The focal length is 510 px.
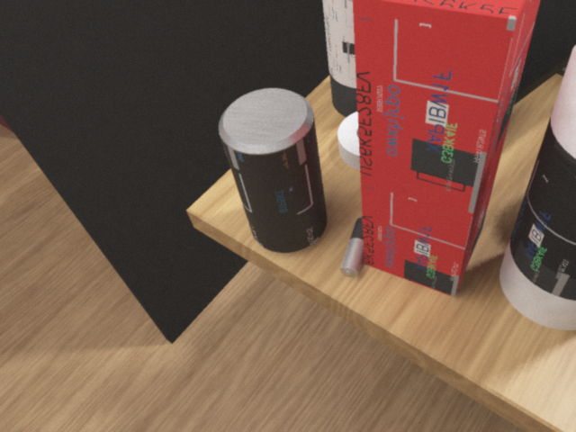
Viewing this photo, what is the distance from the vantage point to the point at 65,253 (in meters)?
1.34

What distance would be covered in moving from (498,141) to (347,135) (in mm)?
190

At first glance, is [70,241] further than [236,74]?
Yes

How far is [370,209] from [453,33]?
0.15 metres

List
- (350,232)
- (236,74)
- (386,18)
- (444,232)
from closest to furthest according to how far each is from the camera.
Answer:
(386,18) < (444,232) < (350,232) < (236,74)

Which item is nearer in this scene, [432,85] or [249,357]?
[432,85]

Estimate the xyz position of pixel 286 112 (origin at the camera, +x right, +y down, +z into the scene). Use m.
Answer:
(-0.001, -0.070, 0.346)

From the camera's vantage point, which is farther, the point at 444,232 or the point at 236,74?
the point at 236,74

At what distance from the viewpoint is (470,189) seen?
287 mm

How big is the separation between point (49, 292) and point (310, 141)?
1.14m

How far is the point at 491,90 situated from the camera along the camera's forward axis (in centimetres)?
23.4

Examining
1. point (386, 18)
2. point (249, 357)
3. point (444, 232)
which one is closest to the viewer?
point (386, 18)

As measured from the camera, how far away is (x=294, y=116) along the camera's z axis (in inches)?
13.49

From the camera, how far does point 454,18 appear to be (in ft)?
0.71

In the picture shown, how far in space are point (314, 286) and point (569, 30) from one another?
0.857 feet

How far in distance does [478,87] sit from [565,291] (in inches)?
6.18

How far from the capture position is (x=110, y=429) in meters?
1.03

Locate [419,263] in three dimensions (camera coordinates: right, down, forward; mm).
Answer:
(94, 34, 366)

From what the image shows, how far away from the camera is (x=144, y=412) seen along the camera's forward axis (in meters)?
1.05

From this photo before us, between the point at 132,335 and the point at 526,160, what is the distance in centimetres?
96.3

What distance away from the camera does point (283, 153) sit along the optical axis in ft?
1.09

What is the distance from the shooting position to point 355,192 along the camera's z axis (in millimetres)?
454

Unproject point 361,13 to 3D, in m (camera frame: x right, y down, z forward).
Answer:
(0.034, -0.094, 0.238)
